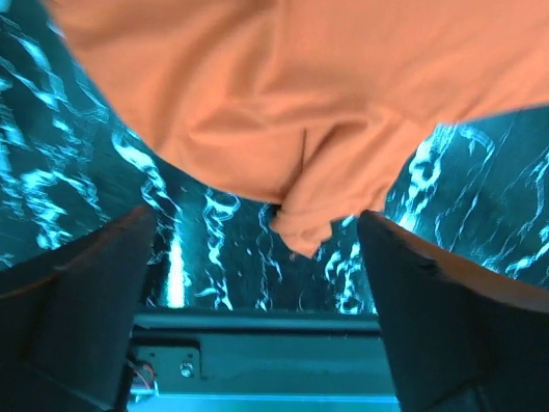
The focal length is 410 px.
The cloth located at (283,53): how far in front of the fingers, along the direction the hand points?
about 13.6 centimetres
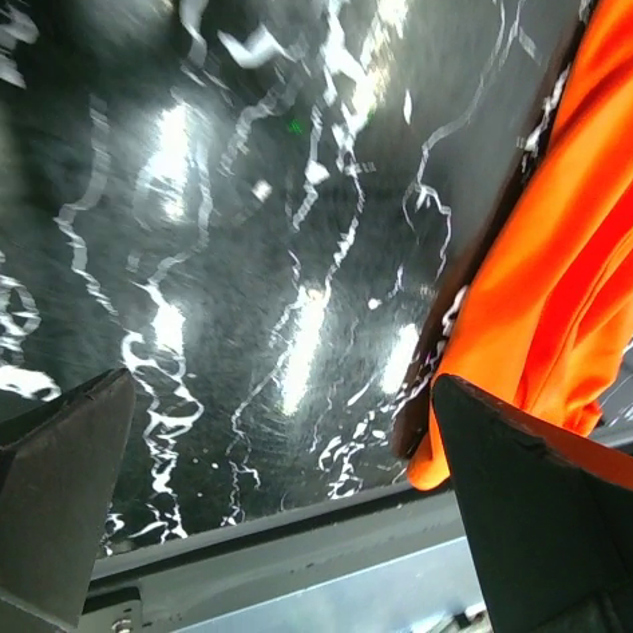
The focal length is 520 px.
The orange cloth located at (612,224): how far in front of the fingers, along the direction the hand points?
about 11.7 centimetres
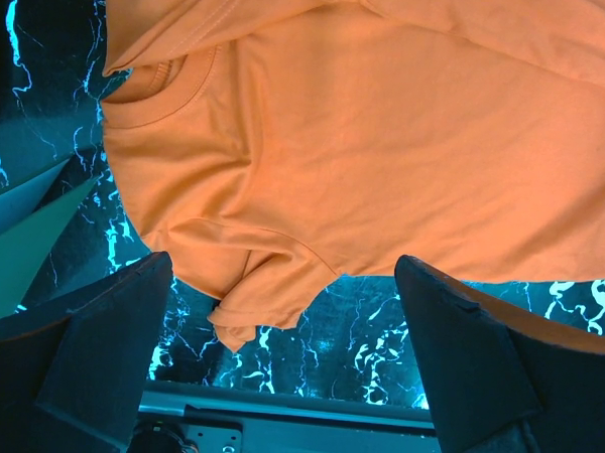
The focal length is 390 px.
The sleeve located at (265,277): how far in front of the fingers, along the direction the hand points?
about 11.7 centimetres
